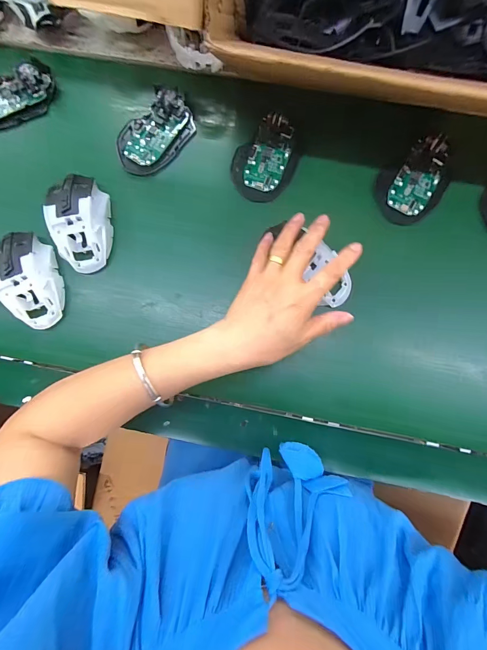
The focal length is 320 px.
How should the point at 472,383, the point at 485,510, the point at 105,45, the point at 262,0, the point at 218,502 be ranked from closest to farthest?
the point at 218,502
the point at 262,0
the point at 472,383
the point at 105,45
the point at 485,510

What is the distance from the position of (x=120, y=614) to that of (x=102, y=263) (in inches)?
12.83

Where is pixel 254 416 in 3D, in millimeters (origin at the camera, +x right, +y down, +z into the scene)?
(13, 104, 361)

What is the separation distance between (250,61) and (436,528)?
0.773 m

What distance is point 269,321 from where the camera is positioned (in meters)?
0.279

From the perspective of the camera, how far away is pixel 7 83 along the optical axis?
15.87 inches

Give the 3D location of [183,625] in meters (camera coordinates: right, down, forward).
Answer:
(-0.033, 0.162, 0.172)

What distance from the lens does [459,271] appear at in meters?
0.382

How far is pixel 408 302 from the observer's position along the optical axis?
1.385 feet

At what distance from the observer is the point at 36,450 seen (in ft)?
0.875

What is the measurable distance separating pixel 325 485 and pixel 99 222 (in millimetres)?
364

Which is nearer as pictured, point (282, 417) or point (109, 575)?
point (109, 575)

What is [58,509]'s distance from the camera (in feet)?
0.759

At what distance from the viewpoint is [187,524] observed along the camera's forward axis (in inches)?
9.17

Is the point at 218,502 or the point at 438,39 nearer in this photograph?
the point at 218,502

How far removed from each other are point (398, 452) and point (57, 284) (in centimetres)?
43.0

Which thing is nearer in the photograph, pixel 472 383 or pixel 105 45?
pixel 472 383

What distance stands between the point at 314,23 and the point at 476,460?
0.493 meters

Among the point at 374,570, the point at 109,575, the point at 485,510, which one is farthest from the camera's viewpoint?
the point at 485,510

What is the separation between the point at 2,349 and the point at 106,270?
18.9 cm

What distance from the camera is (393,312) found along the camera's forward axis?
1.423 ft

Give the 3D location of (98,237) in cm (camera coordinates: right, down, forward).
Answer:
(-16.6, -10.0, 36.6)

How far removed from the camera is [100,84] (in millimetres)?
450
